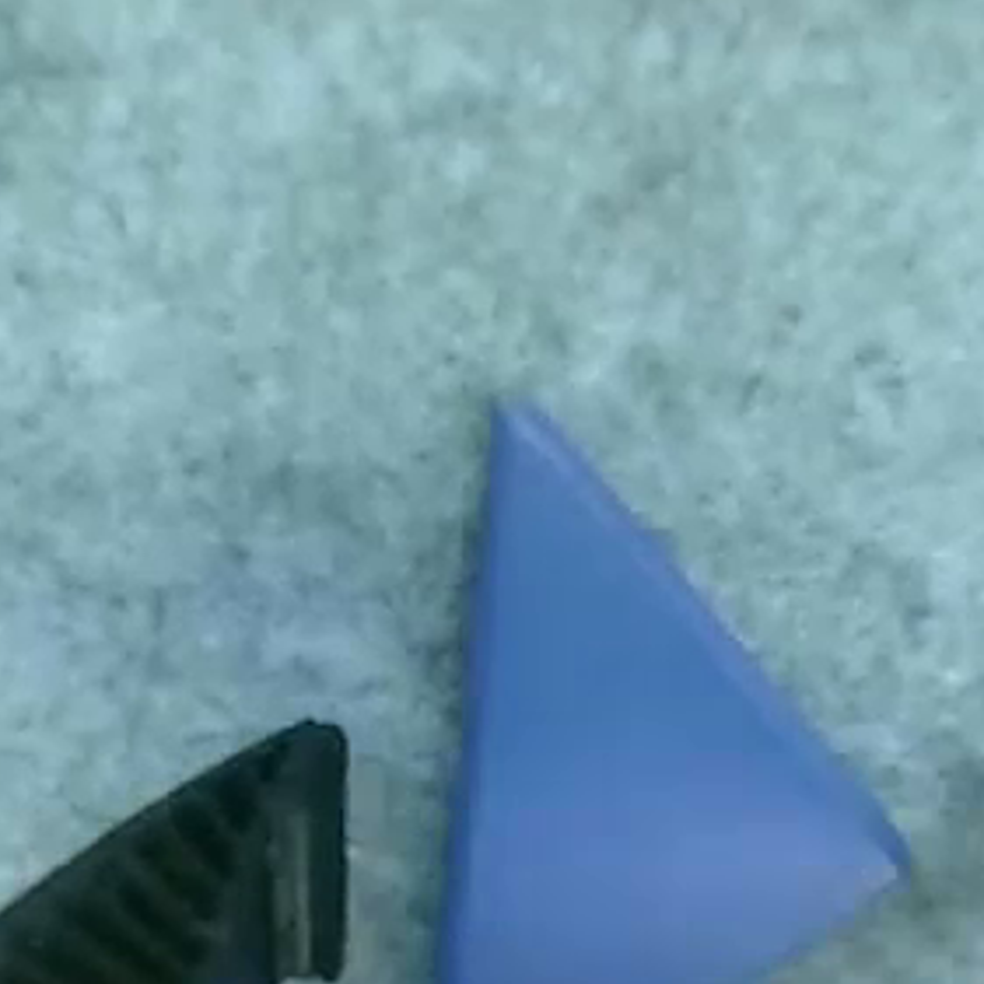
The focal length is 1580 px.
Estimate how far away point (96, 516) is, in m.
0.121
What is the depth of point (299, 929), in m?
0.111
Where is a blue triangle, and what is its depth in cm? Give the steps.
Pixel: (667, 838)
Edges: (457, 794), (897, 833)
Span in pixels = √((897 − 457)² + (833 − 794)²) = 442 px
Actual span ≈ 3.3 cm
Depth = focal length × actual span / span in pixels = 1580 × 3.3 / 442 = 11.8 cm
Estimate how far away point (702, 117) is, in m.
0.112
